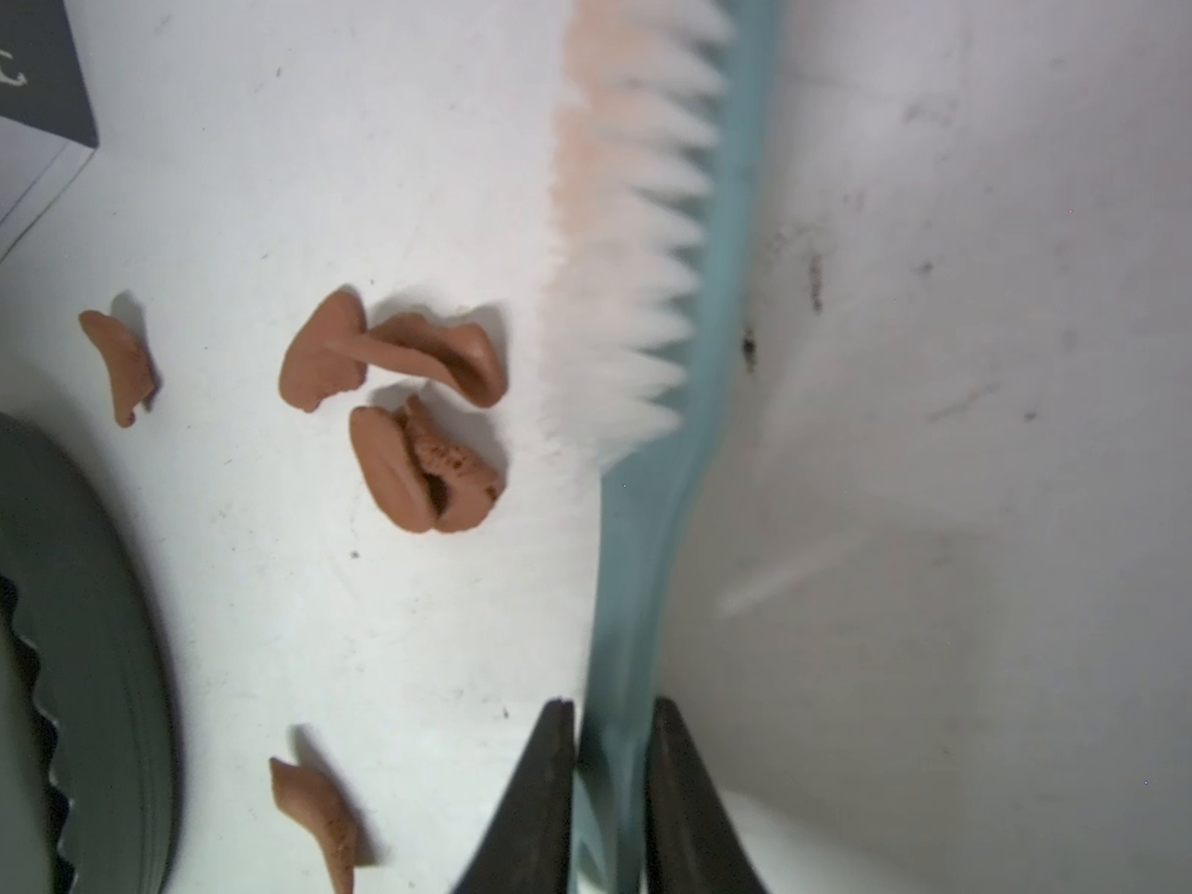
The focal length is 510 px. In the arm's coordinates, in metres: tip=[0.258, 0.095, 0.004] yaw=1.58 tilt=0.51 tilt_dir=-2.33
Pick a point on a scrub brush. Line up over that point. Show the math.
Scrub brush: at (648, 120)
Going straight down, the gripper lands at: (597, 730)
Error right in the image ~ 0.010 m
Error up in the image ~ 0.096 m
Image right, in the arm's axes = (cos(yaw), sin(yaw)) = (cos(1.58), sin(1.58)) = (-0.009, 1.000)
Image up, in the arm's axes = (-sin(yaw), cos(yaw)) = (-1.000, -0.009)
Move = error right * image right + error up * image up = 0.010 * (-0.009, 1.000) + 0.096 * (-1.000, -0.009) = (-0.096, 0.009) m
New position = tip + move = (0.258, 0.095) + (-0.096, 0.009) = (0.162, 0.104) m
Length of the move = sqrt((-0.096)**2 + 0.009**2) = 0.096 m
Lined up before moving (within 0.02 m)? 0.096 >= 0.02, so no
